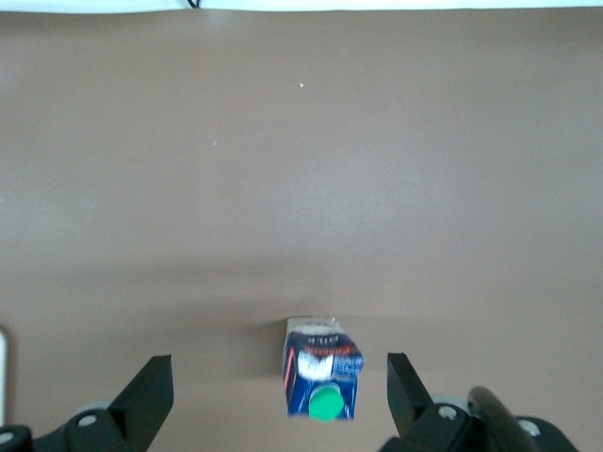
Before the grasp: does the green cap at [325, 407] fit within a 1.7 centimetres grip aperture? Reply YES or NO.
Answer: NO
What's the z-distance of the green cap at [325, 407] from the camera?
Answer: 349 millimetres
